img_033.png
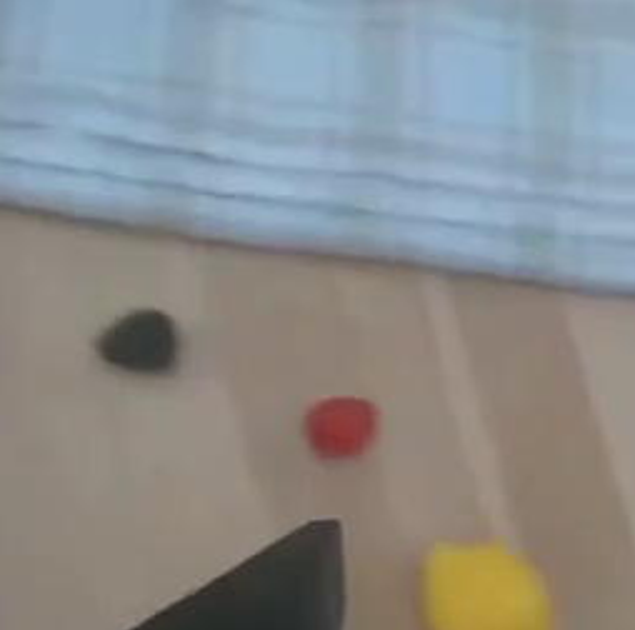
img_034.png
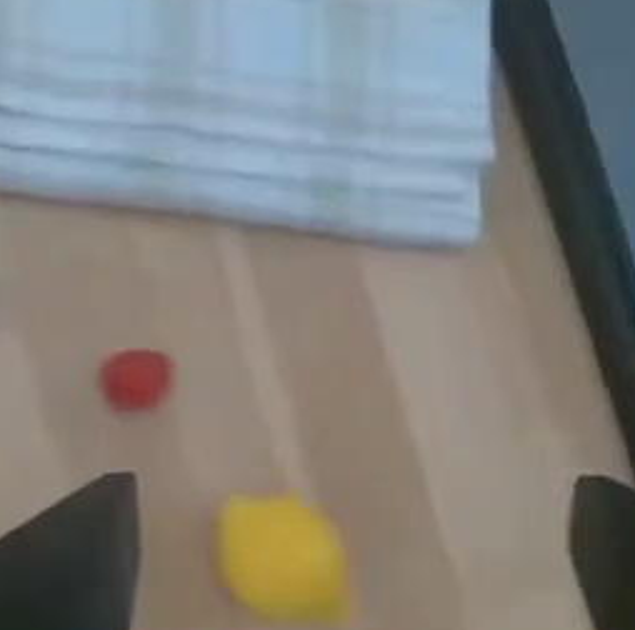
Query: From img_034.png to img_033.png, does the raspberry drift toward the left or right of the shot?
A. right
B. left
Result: A
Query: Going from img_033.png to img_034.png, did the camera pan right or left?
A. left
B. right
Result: B
